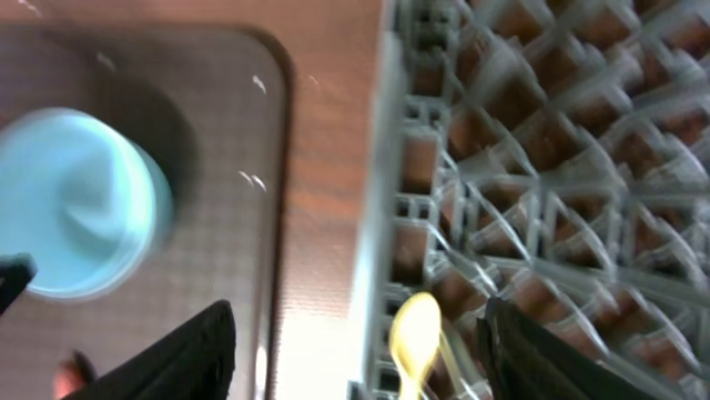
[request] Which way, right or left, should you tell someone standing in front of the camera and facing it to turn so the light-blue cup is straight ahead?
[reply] right
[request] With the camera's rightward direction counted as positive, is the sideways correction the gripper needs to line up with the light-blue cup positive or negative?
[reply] negative
